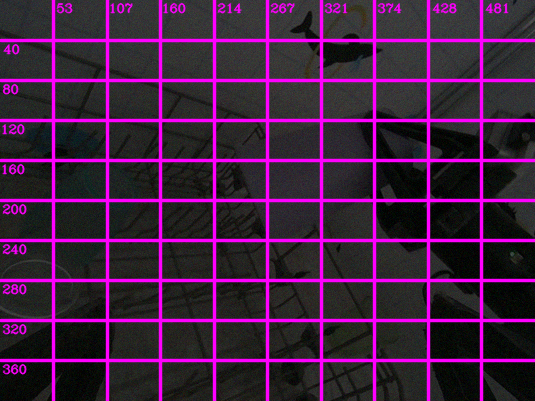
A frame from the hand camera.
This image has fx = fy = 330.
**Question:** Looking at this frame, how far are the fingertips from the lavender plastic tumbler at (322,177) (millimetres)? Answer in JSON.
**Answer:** {"result_mm": 157}

